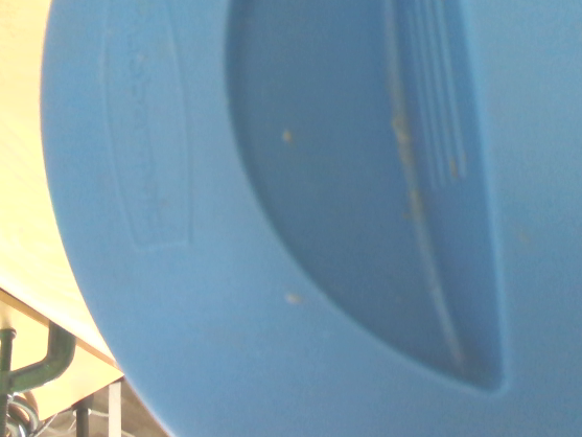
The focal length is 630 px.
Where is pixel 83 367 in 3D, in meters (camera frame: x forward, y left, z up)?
(0.752, 0.243, -0.174)

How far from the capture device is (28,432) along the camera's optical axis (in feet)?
2.58

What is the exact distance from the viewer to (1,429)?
61.5cm

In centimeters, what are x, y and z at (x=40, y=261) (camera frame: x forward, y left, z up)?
(42.6, 16.7, -2.9)

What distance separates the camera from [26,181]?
37.8cm

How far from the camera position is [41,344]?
700 millimetres

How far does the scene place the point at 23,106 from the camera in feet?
1.11

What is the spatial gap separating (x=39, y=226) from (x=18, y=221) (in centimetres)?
1.3

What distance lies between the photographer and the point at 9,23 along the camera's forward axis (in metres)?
0.30

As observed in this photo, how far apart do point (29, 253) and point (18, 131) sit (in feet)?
0.33

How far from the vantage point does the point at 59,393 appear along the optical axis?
2.571 ft

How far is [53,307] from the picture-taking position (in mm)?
457

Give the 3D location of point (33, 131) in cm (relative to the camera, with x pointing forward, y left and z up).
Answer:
(35.3, 14.2, 4.8)

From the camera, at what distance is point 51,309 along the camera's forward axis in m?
0.46
